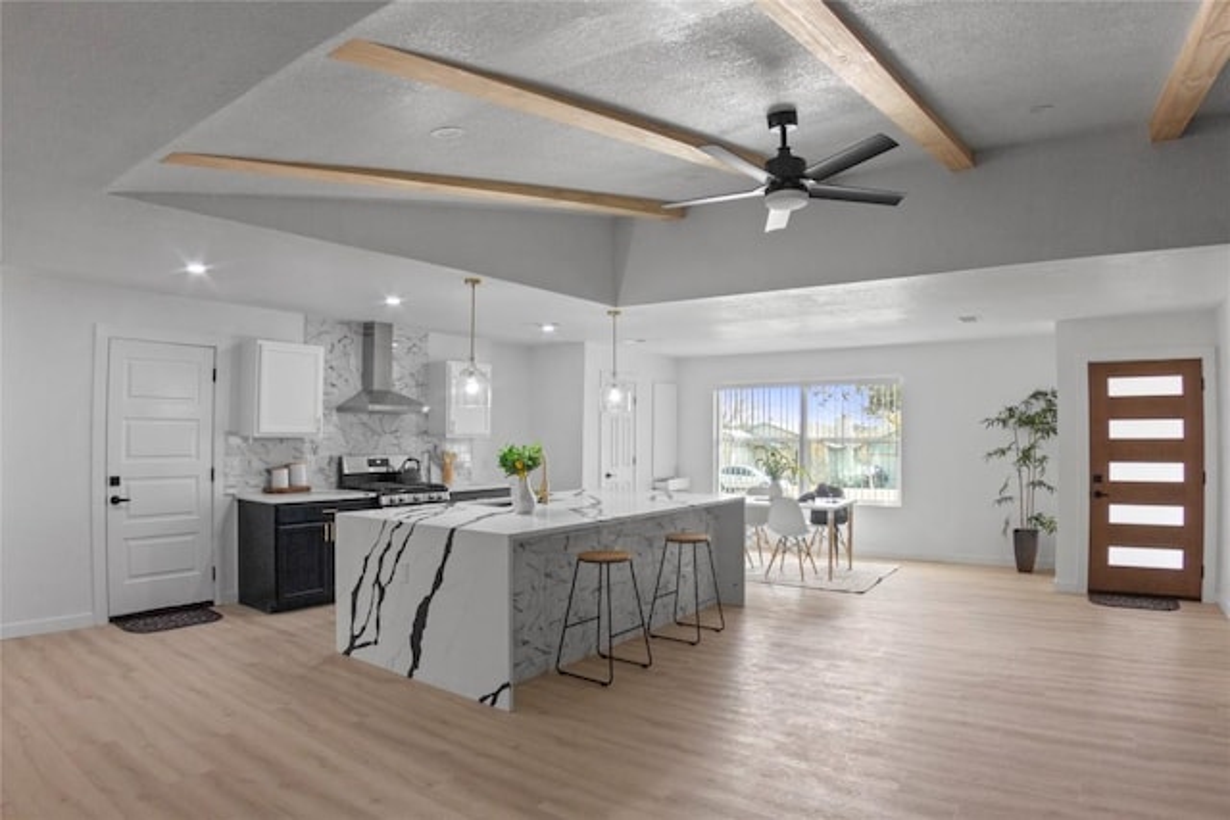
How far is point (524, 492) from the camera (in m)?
4.680
